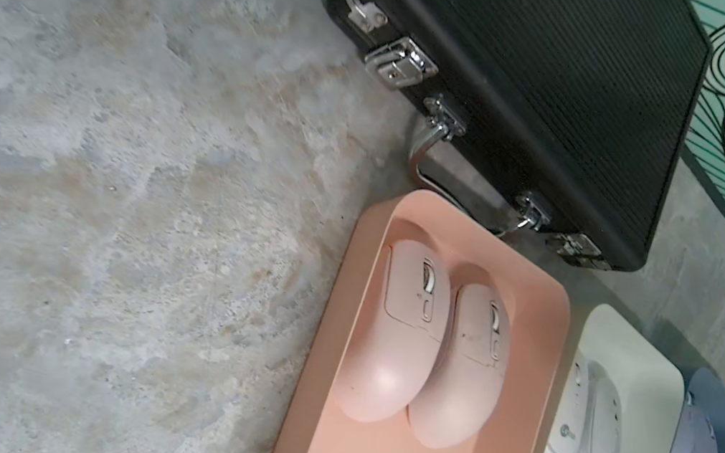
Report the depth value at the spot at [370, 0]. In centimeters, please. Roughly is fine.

About 26 centimeters.

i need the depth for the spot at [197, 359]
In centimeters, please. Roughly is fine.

About 25 centimeters.

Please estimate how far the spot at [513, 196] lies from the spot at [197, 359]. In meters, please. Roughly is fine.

About 0.25 meters.

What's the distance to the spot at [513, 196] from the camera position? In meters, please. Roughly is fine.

About 0.37 meters.

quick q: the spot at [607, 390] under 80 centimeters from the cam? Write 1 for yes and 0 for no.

1

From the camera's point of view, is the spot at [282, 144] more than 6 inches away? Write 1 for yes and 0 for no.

1

